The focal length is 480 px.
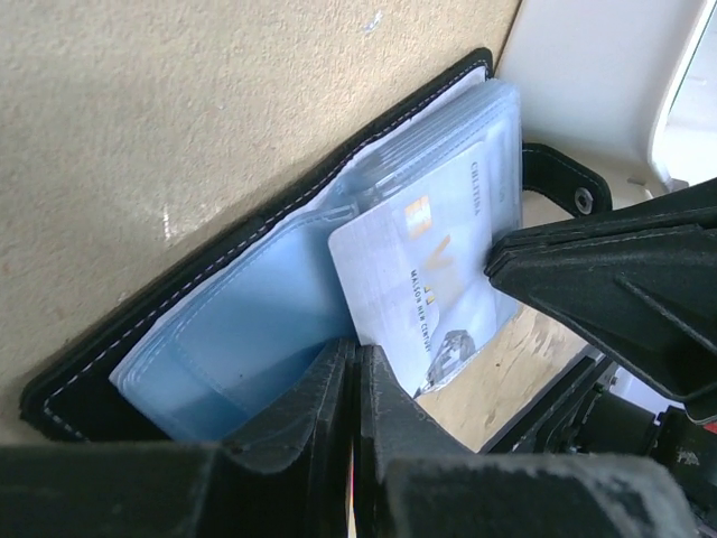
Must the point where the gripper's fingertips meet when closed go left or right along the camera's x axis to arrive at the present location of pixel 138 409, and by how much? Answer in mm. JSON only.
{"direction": "left", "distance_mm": 46}

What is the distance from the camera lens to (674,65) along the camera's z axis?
13.2 centimetres

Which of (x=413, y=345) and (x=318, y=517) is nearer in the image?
(x=318, y=517)

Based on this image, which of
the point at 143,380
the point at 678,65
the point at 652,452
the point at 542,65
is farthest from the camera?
the point at 652,452

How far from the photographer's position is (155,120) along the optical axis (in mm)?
92

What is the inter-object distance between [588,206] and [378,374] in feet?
0.344

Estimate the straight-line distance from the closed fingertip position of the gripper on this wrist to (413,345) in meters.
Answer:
0.021

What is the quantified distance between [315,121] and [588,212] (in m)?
0.105

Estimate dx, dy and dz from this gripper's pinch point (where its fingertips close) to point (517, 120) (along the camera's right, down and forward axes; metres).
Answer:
(0.051, -0.073, 0.004)

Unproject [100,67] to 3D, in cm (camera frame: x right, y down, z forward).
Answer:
(-4.3, -3.4, 8.2)

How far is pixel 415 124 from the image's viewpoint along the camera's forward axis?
140mm

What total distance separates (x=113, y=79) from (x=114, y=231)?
2.7 centimetres

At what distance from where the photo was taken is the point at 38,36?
75mm

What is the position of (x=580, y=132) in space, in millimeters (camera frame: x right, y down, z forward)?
(71, -44, 151)

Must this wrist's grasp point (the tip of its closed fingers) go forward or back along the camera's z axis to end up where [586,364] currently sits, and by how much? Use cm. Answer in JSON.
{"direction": "forward", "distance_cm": 29.4}

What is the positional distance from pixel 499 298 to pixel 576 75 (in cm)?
8.1

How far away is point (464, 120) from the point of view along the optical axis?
139 mm

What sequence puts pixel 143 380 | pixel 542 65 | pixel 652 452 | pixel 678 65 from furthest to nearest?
1. pixel 652 452
2. pixel 542 65
3. pixel 678 65
4. pixel 143 380

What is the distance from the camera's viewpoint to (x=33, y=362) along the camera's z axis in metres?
0.092

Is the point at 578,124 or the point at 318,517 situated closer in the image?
the point at 318,517

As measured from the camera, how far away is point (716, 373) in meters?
0.152

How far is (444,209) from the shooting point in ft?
0.461

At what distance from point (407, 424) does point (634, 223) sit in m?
0.107

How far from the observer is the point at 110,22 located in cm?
8.1

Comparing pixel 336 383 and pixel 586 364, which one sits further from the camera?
pixel 586 364

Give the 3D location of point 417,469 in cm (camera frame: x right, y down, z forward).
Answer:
(0.4, 1.3, 3.2)

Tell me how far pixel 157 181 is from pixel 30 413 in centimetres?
4.9
